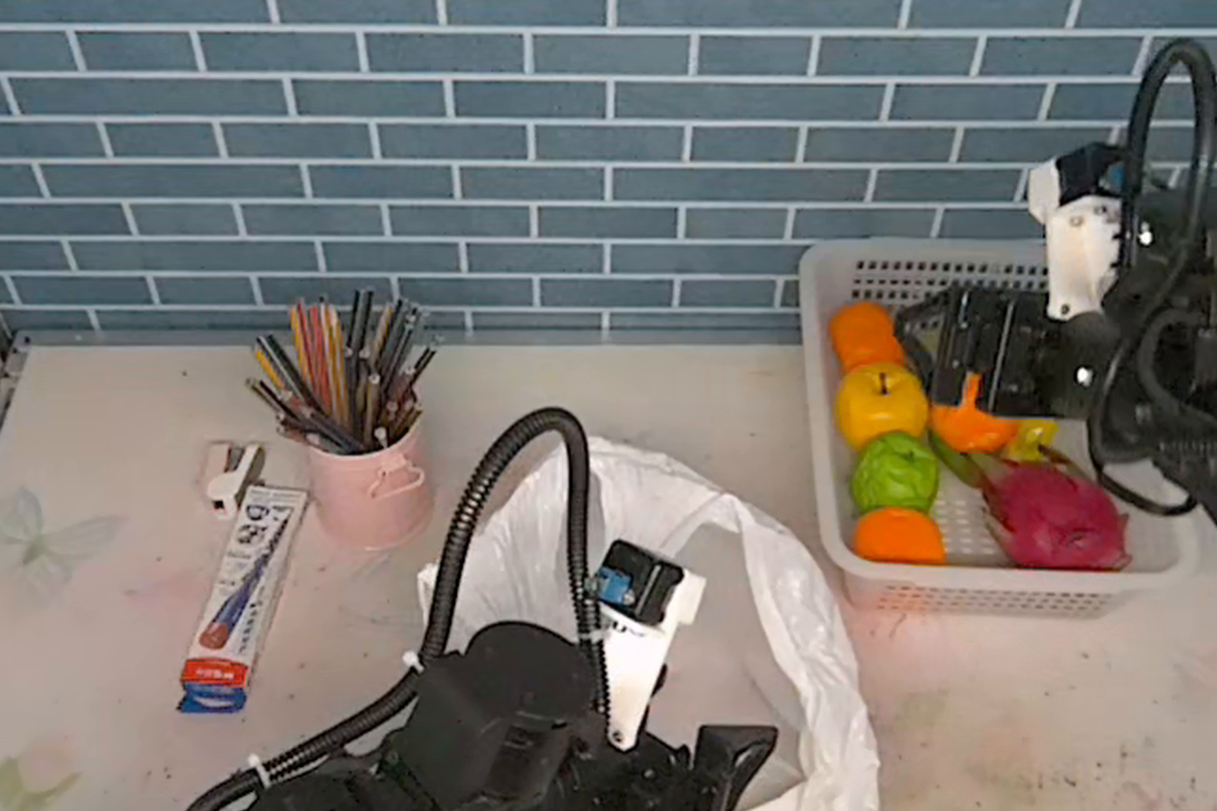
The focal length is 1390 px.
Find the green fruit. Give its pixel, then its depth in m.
(896, 469), 1.061 m
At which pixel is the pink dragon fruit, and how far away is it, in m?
(1047, 517), 1.022 m
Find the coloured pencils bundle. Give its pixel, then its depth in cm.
(320, 369), 103.0 cm
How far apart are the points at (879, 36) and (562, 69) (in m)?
0.240
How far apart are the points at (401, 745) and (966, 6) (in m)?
0.719
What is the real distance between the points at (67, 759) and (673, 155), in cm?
64.6
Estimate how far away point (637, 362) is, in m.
1.238
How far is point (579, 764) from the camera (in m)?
0.649
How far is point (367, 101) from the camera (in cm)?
107.8
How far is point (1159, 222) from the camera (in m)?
0.629
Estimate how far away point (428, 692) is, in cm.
56.5
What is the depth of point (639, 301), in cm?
124.6
